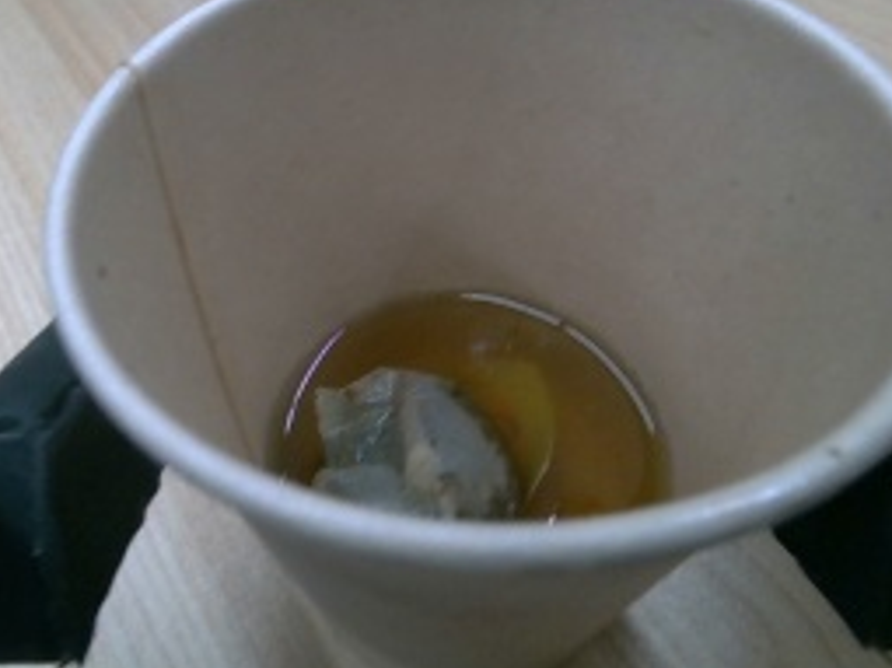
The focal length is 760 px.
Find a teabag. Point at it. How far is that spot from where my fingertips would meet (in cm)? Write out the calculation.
Where the fingertips would meet: pixel (432, 309), depth ≈ 11.2 cm
Teabag: pixel (418, 463), depth ≈ 9.5 cm
Ahead = object depth - fingertip depth = 9.5 - 11.2 = -1.7 cm
Right of the fingertips ≈ -0.3 cm
Down from the fingertips ≈ 1.8 cm
Distance = sqrt(ahead^2 + right^2 + down^2) = sqrt((-1.7)^2 + (-0.3)^2 + 1.8^2) = 2.5 cm
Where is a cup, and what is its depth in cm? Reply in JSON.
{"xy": [536, 117], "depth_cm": 9.7}
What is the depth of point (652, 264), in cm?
9.8
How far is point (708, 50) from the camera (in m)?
0.081
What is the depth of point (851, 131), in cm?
7.0
